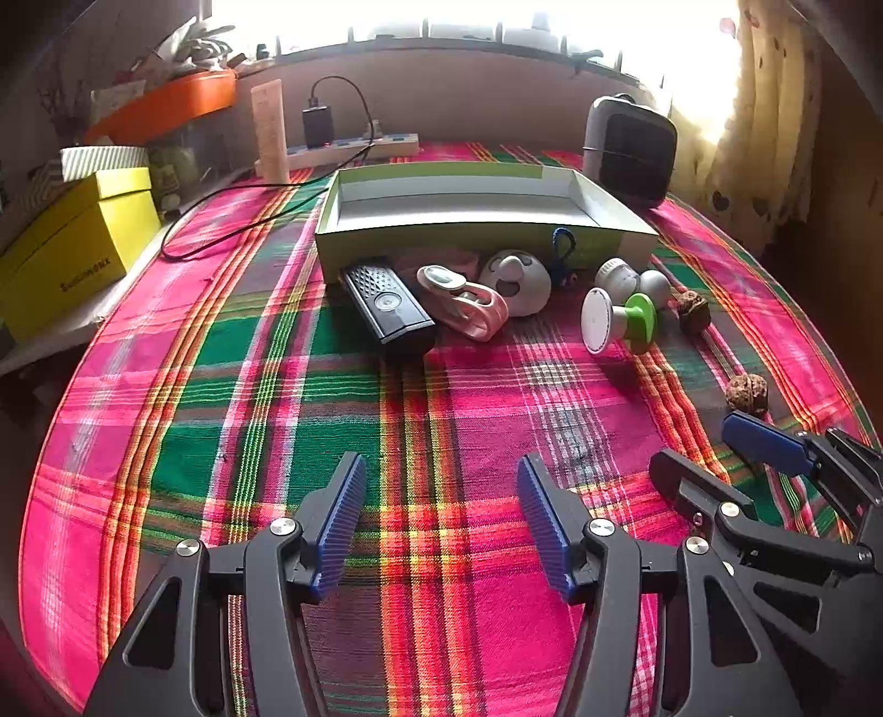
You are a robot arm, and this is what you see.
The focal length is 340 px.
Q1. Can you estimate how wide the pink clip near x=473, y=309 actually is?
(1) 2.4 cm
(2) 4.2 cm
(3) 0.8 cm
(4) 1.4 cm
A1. (1) 2.4 cm

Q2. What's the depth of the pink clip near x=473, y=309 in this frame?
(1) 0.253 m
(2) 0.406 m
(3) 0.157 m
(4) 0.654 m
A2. (3) 0.157 m

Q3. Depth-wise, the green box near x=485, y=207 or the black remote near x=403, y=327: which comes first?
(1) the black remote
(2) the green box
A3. (1) the black remote

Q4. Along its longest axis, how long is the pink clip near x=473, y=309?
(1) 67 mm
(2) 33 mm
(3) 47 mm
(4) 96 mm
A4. (3) 47 mm

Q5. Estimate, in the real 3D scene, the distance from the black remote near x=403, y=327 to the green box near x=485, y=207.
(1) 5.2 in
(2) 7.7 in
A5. (2) 7.7 in

